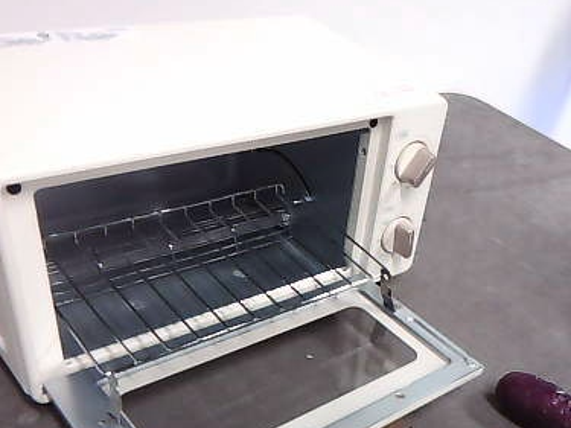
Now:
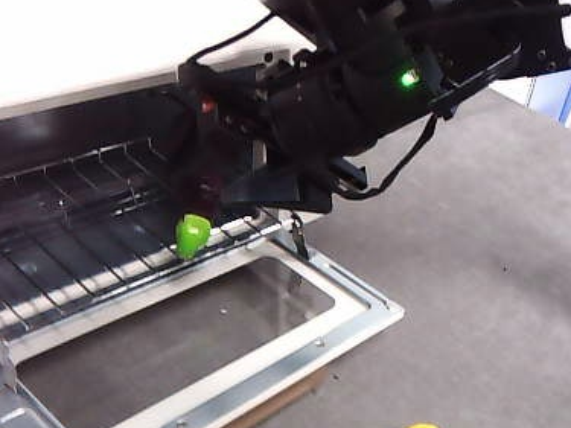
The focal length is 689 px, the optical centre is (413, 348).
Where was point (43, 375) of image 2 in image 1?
[144, 407]
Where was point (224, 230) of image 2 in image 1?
[317, 279]
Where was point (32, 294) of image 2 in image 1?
[141, 330]
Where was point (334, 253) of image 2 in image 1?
[418, 307]
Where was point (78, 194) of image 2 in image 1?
[187, 239]
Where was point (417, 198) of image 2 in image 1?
[499, 258]
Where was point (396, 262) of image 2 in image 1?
[476, 319]
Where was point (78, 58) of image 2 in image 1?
[205, 121]
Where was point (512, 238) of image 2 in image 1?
out of view
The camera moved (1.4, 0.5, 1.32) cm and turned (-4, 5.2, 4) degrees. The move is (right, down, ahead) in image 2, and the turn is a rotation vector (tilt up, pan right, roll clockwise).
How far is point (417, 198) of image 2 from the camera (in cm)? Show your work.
Match in image 1: (499, 258)
Lens distortion: small
Corrected for the turn = (499, 258) rotated by (4, -5.2, -4) degrees = (429, 206)
Disparity in x = 429 - 417 = 12 px
Pixels from centre = 429 - 413 = 16 px
Depth = (focal length * move right - pixels from centre * move ahead) / disparity = (689 * 1.4 - 16 * 1.32) / 12 = (964.6 - 21.12) / 12 = 943.48 / 12 = 78.6 cm
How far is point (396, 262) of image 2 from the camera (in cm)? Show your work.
Match in image 1: (476, 319)
Lens distortion: small
Corrected for the turn = (476, 319) rotated by (4, -5.2, -4) degrees = (410, 269)
Disparity in x = 410 - 396 = 14 px
Pixels from centre = 410 - 413 = -3 px
Depth = (focal length * move right - pixels from centre * move ahead) / disparity = (689 * 1.4 - (-3) * 1.32) / 14 = (964.6 - (-3.96)) / 14 = 968.56 / 14 = 69.2 cm
